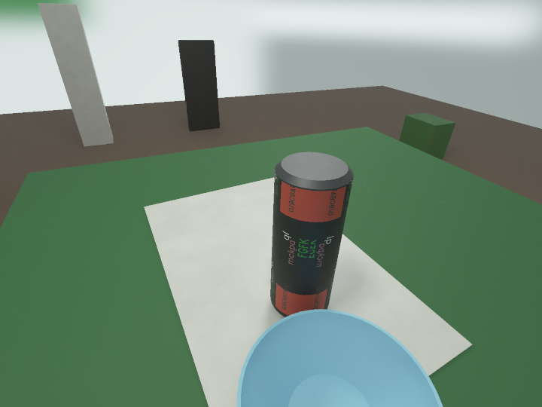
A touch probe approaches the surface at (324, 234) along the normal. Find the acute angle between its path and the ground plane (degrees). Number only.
0
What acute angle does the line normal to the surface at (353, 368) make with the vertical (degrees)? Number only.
42
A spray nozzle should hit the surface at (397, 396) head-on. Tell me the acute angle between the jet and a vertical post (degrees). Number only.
45
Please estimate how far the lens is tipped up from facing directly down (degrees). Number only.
58
